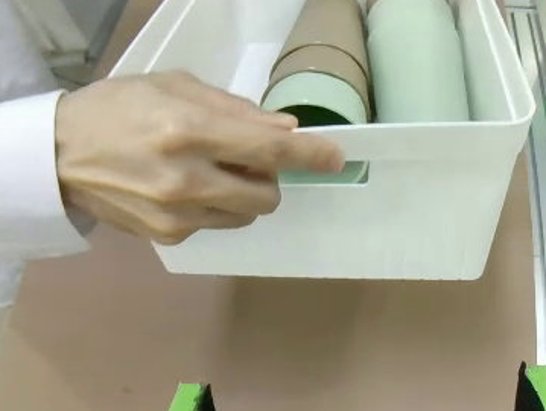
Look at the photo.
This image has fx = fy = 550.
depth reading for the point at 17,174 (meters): 0.256
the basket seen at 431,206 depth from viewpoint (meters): 0.311
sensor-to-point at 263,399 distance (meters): 0.510
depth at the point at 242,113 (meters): 0.255
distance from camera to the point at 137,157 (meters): 0.245
